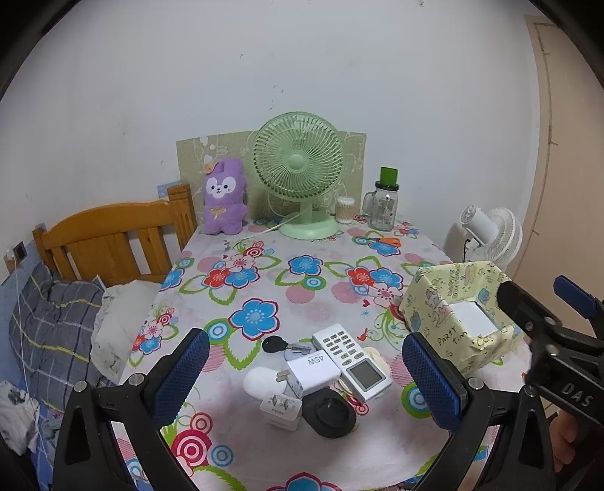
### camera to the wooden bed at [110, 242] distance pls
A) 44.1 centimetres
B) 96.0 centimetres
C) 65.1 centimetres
C

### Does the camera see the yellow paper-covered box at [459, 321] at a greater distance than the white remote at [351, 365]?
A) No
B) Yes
A

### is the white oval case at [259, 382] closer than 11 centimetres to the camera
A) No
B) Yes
A

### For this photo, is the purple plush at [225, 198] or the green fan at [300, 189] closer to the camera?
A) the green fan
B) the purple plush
A

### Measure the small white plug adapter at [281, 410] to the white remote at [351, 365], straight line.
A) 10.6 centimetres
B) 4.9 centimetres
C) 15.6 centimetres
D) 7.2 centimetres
A

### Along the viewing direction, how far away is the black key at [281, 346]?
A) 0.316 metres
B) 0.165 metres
A

